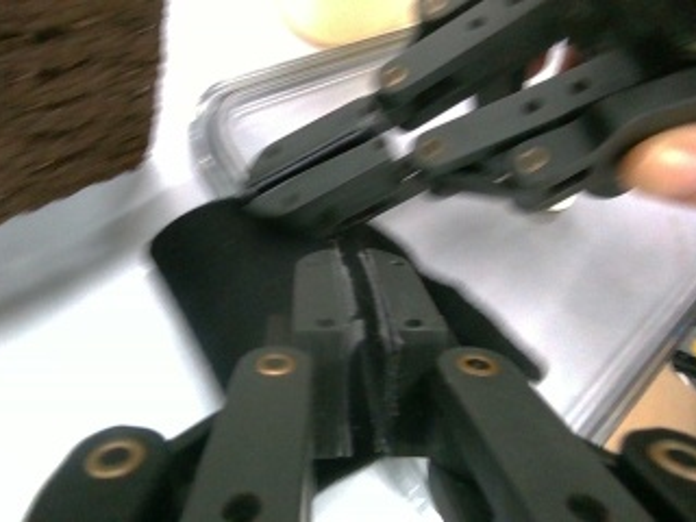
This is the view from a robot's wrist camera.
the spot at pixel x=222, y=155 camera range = 6.8 inches
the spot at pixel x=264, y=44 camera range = 8.1 inches
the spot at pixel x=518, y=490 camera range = 1.9 inches
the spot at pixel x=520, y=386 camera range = 2.5 inches
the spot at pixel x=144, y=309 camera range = 5.7 inches
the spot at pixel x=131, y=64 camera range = 4.5 inches
